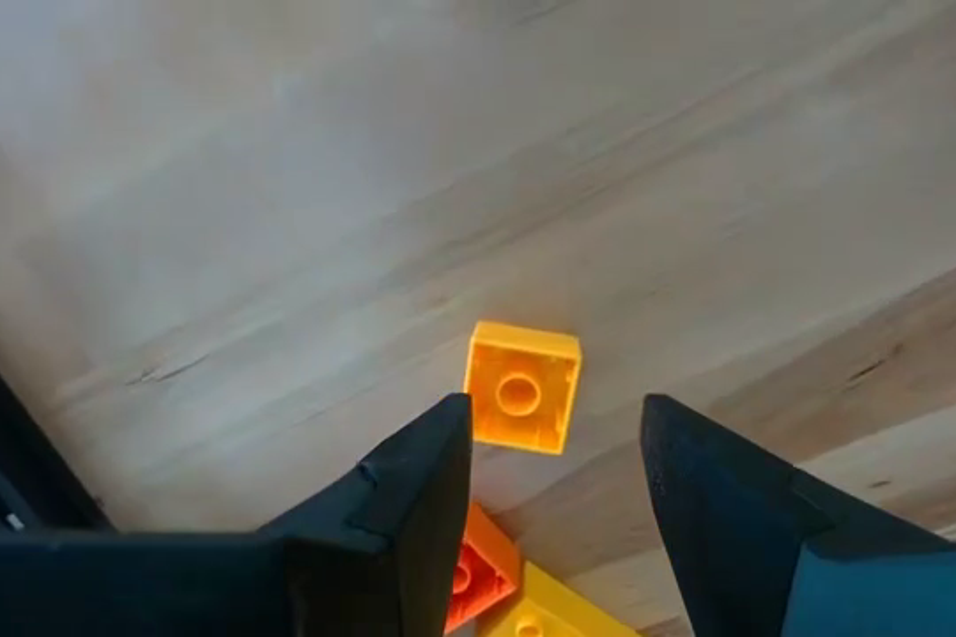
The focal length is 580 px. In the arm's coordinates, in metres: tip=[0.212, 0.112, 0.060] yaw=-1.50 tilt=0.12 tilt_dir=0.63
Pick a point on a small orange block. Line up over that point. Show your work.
Small orange block: pixel (523, 363)
Spot straight below the gripper: (561, 336)
Gap right in the picture ≈ -0.012 m
Gap up in the picture ≈ -0.007 m
Picture right, in the arm's axes = (cos(yaw), sin(yaw)) = (cos(-1.50), sin(-1.50)) = (0.071, -0.997)
Picture up, in the arm's axes = (-sin(yaw), cos(yaw)) = (0.997, 0.071)
Move = gap right × picture right + gap up × picture up = -0.012 × (0.071, -0.997) + (-0.007) × (0.997, 0.071) = (-0.008, 0.011) m
New position = tip + move = (0.212, 0.112) + (-0.008, 0.011) = (0.204, 0.123) m
Length of the move = √((-0.008)² + 0.011²) = 0.014 m
Lined up to begin with (within 0.02 m)? 0.014 < 0.02, so yes
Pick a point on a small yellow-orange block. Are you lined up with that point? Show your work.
Small yellow-orange block: pixel (547, 611)
Spot straight below the gripper: (561, 336)
Gap right in the picture ≈ -0.003 m
Gap up in the picture ≈ -0.098 m
Picture right, in the arm's axes = (cos(yaw), sin(yaw)) = (cos(-1.50), sin(-1.50)) = (0.071, -0.997)
Picture up, in the arm's axes = (-sin(yaw), cos(yaw)) = (0.997, 0.071)
Move = gap right × picture right + gap up × picture up = -0.003 × (0.071, -0.997) + (-0.098) × (0.997, 0.071) = (-0.098, -0.004) m
New position = tip + move = (0.212, 0.112) + (-0.098, -0.004) = (0.114, 0.108) m
Length of the move = √((-0.098)² + (-0.004)²) = 0.098 m
Lined up (within 0.02 m)? 0.098 ≥ 0.02, so no
